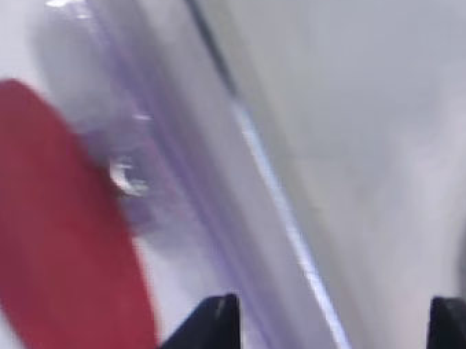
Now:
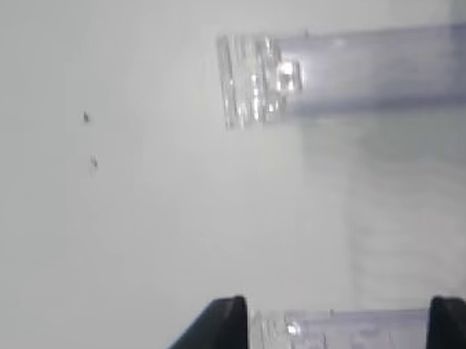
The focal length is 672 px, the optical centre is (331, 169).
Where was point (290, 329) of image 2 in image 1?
out of view
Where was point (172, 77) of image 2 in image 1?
out of view
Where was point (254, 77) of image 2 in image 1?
out of view
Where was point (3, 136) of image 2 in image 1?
out of view
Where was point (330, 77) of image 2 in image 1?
out of view
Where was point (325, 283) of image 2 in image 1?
out of view
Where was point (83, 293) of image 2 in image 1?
out of view
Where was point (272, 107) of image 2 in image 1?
out of view
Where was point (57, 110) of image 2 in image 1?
out of view
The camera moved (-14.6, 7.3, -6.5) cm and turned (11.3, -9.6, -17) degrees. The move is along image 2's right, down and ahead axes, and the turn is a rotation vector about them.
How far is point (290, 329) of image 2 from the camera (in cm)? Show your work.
In image 1: out of view, so can't triangulate
Depth by eye ≈ 30.8 cm
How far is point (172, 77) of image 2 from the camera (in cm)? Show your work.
In image 1: out of view, so can't triangulate
Depth by eye ≈ 28.7 cm
